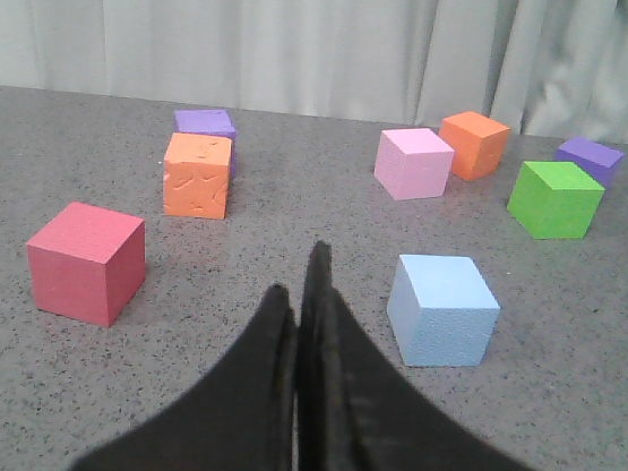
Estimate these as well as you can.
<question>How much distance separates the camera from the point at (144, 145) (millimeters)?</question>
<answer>662 millimeters</answer>
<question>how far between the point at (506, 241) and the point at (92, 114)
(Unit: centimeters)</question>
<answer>53.2 centimeters</answer>
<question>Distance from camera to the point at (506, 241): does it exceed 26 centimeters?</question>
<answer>Yep</answer>
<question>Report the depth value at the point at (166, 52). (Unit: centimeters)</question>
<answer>74.3 centimeters</answer>
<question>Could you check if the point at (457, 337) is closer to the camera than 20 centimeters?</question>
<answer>Nope</answer>
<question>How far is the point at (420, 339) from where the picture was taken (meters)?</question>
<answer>0.410 meters</answer>
